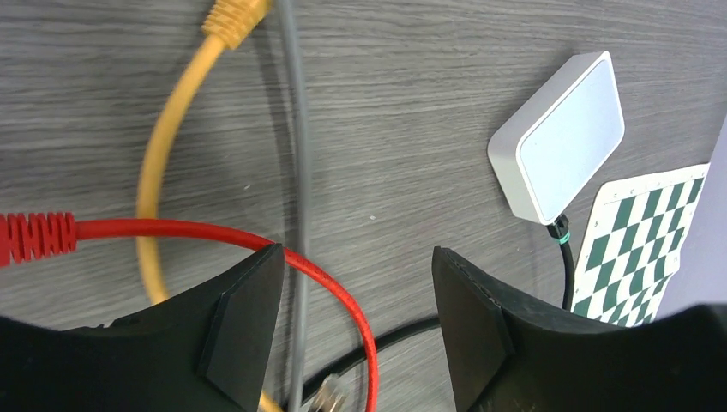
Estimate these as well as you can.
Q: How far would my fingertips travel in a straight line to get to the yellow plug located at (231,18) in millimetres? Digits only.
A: 94
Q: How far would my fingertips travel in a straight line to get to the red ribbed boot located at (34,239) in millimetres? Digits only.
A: 101
